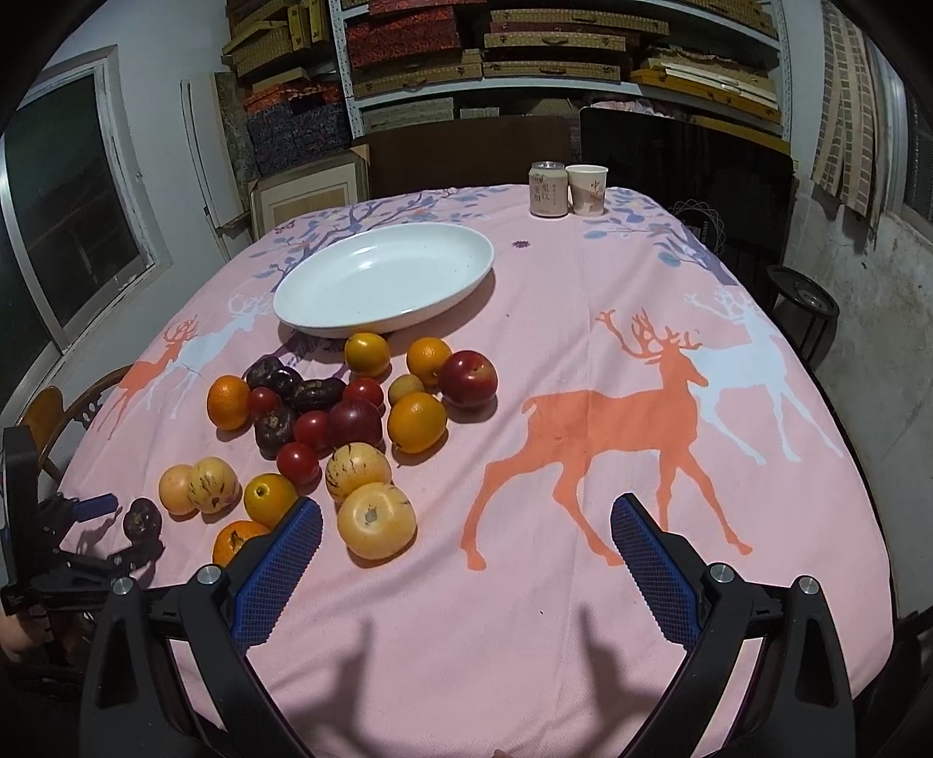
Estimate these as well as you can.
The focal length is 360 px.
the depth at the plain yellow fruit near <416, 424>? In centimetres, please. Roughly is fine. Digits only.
22
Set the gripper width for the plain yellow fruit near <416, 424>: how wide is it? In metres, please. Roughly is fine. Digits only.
0.04
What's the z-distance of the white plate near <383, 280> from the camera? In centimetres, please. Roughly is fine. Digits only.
41
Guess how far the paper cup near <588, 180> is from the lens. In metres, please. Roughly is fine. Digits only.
0.48
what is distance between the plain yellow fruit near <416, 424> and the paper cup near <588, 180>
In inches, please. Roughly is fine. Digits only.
20
